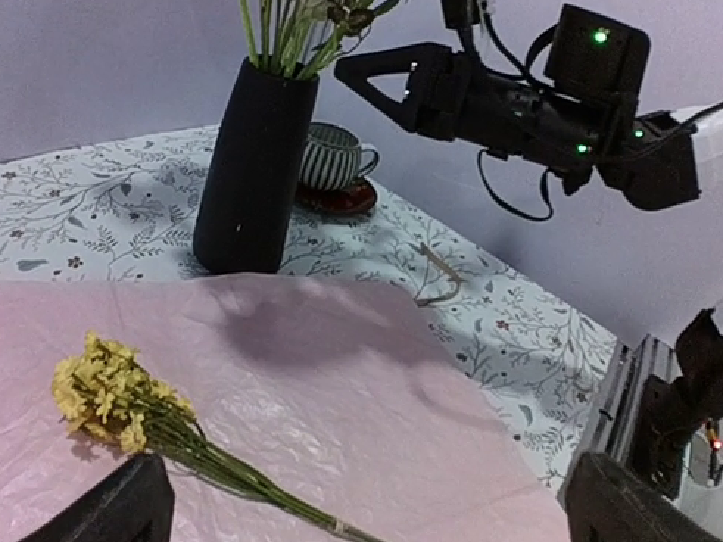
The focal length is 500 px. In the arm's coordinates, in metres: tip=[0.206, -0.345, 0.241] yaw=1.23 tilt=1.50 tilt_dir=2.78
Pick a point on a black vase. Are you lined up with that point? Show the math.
Black vase: pixel (246, 202)
Where the gripper would land if lowered vertically: below the image
Error right in the image ≈ -0.073 m
Error up in the image ≈ 0.352 m
Image right, in the arm's axes = (cos(yaw), sin(yaw)) = (cos(1.23), sin(1.23)) = (0.334, 0.942)
Image up, in the arm's axes = (-sin(yaw), cos(yaw)) = (-0.942, 0.334)
Move = error right × image right + error up × image up = -0.073 × (0.334, 0.942) + 0.352 × (-0.942, 0.334) = (-0.356, 0.049) m
Goal = tip + move = (0.206, -0.345) + (-0.356, 0.049) = (-0.150, -0.296) m
Length of the move = √((-0.356)² + 0.049²) = 0.359 m
Lined up (within 0.02 m)? 0.359 ≥ 0.02, so no
